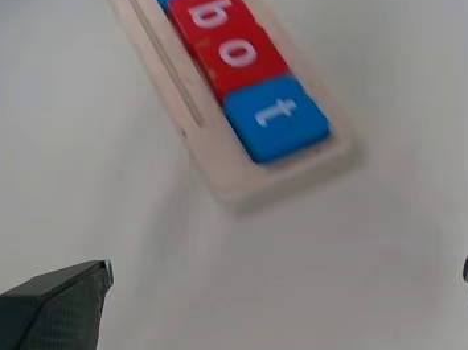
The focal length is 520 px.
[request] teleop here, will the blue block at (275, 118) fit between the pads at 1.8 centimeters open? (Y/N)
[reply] N
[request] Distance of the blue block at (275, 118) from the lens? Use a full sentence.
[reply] The blue block at (275, 118) appears at a camera distance of 8.6 inches.
